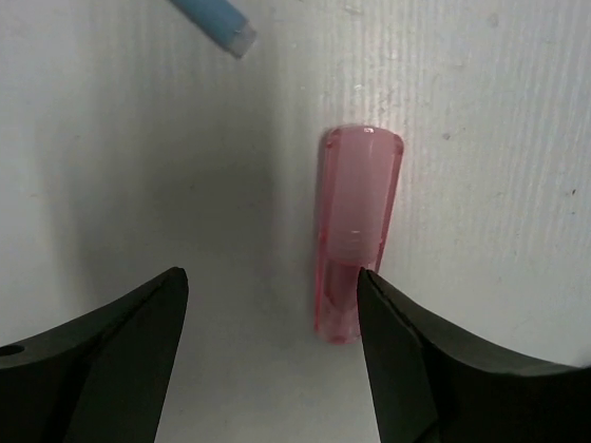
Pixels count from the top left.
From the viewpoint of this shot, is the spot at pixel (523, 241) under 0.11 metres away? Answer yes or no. No.
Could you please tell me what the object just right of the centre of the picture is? A pink translucent cap or tube
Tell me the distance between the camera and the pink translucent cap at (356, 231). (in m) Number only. 0.152
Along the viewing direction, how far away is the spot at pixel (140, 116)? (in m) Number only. 0.149
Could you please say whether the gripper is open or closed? The gripper is open.
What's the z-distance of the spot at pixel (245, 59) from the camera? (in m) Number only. 0.144
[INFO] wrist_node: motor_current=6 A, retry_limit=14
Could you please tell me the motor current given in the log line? 6 A
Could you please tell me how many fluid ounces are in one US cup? There are 8 US fluid ounces in one US cup.
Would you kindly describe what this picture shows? Two dark gripper fingers are above a pale surface, with a pink translucent cap-like object near the right finger and part of a blue cylindrical object at the top edge.
